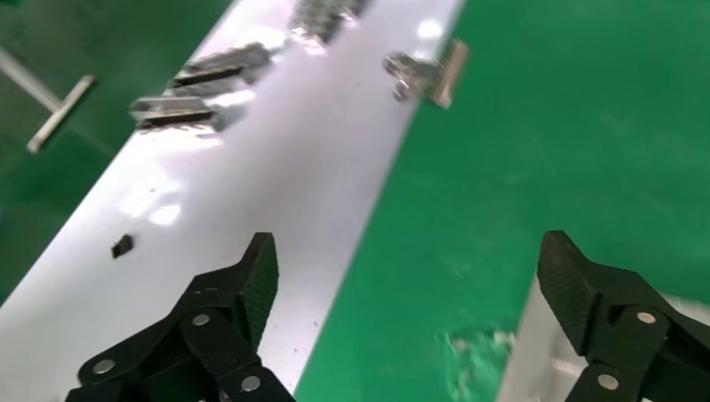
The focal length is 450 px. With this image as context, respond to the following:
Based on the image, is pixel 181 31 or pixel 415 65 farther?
pixel 181 31

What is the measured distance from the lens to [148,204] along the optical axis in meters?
0.56

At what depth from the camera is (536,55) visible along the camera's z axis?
0.36 meters

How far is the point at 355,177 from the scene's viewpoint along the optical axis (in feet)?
1.54

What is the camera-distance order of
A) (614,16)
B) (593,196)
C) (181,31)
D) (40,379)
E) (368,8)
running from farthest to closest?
(181,31) > (368,8) > (40,379) > (614,16) > (593,196)

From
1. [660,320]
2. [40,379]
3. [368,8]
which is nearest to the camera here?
[660,320]

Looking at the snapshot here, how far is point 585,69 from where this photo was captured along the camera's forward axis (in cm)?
33.7

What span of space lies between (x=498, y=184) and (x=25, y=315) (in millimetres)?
573

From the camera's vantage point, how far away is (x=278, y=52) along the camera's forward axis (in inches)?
25.20

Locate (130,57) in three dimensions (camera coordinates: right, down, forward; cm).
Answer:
(-107.8, -69.0, 224.3)

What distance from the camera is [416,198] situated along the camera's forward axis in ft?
1.05

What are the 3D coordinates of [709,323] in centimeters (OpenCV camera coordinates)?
(17.9, 6.2, 21.5)

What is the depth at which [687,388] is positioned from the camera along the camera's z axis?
9.5cm

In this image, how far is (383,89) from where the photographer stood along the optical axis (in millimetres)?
532

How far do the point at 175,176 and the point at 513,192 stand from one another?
0.43 metres

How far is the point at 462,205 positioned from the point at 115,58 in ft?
8.02

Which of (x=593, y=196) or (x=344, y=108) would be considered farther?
(x=344, y=108)

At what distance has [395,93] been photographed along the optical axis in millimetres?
519

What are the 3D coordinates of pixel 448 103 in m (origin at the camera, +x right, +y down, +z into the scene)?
(0.075, -0.078, 0.361)

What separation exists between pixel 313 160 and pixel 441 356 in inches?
11.86

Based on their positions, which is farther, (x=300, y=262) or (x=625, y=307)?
(x=300, y=262)

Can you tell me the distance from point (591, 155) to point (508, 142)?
56mm

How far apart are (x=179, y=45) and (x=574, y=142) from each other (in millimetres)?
2199
